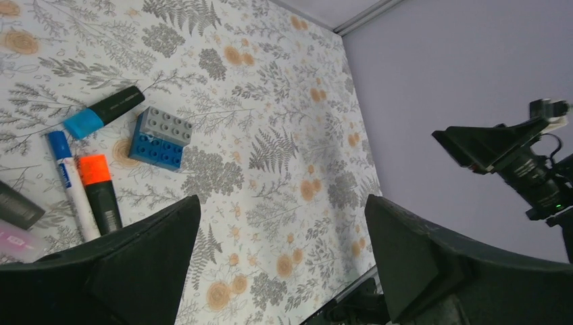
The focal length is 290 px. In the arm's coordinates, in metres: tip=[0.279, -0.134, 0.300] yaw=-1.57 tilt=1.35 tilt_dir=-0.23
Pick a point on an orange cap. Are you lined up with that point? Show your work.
Orange cap: pixel (94, 172)
Spot straight below the gripper: (106, 245)
Offset right in the image ~ -0.034 m
Offset up in the image ~ 0.078 m
Image right, in the arm's axes = (cos(yaw), sin(yaw)) = (cos(-1.57), sin(-1.57)) = (0.001, -1.000)
Image up, in the arm's axes = (-sin(yaw), cos(yaw)) = (1.000, 0.001)
Move = offset right * image right + offset up * image up = -0.034 * (0.001, -1.000) + 0.078 * (1.000, 0.001) = (0.078, 0.034) m
Goal = tip + move = (0.279, -0.134) + (0.078, 0.034) = (0.357, -0.100) m
Distance to move = sqrt(0.078**2 + 0.034**2) = 0.085 m
Lined up (within 0.02 m)? 0.085 >= 0.02, so no
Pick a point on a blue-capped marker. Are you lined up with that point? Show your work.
Blue-capped marker: pixel (98, 115)
Spot straight below the gripper: (106, 245)
Offset right in the image ~ -0.047 m
Offset up in the image ~ 0.146 m
Image right, in the arm's axes = (cos(yaw), sin(yaw)) = (cos(-1.57), sin(-1.57)) = (0.001, -1.000)
Image up, in the arm's axes = (-sin(yaw), cos(yaw)) = (1.000, 0.001)
Move = offset right * image right + offset up * image up = -0.047 * (0.001, -1.000) + 0.146 * (1.000, 0.001) = (0.146, 0.047) m
Goal = tip + move = (0.279, -0.134) + (0.146, 0.047) = (0.425, -0.087) m
Distance to move = sqrt(0.146**2 + 0.047**2) = 0.153 m
Lined up (within 0.02 m)? 0.153 >= 0.02, so no
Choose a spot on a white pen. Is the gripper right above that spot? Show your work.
White pen: pixel (56, 137)
Spot straight below the gripper: (106, 245)
Offset right in the image ~ -0.077 m
Offset up in the image ~ 0.107 m
Image right, in the arm's axes = (cos(yaw), sin(yaw)) = (cos(-1.57), sin(-1.57)) = (0.001, -1.000)
Image up, in the arm's axes = (-sin(yaw), cos(yaw)) = (1.000, 0.001)
Move = offset right * image right + offset up * image up = -0.077 * (0.001, -1.000) + 0.107 * (1.000, 0.001) = (0.107, 0.077) m
Goal = tip + move = (0.279, -0.134) + (0.107, 0.077) = (0.386, -0.057) m
Distance to move = sqrt(0.107**2 + 0.077**2) = 0.132 m
Lined up (within 0.02 m)? 0.132 >= 0.02, so no
